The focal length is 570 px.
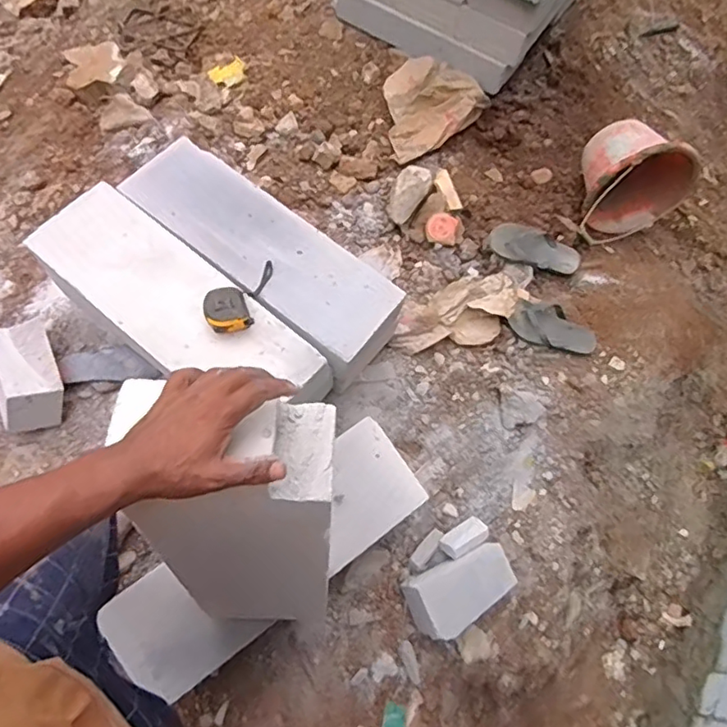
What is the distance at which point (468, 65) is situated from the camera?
1.80 m

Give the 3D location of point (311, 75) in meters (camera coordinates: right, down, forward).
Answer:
(-0.166, -0.917, 1.830)

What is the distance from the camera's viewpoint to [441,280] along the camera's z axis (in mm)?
1533

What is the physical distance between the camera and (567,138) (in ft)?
6.15

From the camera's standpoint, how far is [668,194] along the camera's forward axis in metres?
1.73

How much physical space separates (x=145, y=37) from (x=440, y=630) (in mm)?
1954

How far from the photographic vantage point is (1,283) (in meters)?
1.44

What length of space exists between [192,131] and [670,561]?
187.5cm

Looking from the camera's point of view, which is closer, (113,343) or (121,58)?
(113,343)

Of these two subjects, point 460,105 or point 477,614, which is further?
point 460,105

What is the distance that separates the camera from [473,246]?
1.62 metres

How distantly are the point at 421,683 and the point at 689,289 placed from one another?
142.3 cm

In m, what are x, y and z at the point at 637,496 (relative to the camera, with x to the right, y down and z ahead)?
(0.775, 0.375, 1.626)

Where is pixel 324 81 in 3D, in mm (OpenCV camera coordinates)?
(-123, -893, 1819)

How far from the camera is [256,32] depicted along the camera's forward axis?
1931 mm

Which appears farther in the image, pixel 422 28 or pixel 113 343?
pixel 422 28

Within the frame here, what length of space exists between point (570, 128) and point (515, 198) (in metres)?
0.41

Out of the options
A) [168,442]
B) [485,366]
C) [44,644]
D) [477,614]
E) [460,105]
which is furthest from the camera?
[460,105]

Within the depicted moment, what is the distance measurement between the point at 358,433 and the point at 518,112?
1285 millimetres

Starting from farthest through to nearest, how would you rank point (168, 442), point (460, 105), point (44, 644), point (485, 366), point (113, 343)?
point (460, 105) > point (485, 366) > point (113, 343) > point (44, 644) > point (168, 442)

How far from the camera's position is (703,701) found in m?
1.45

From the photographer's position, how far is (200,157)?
1232mm

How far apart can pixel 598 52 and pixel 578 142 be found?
0.45 metres
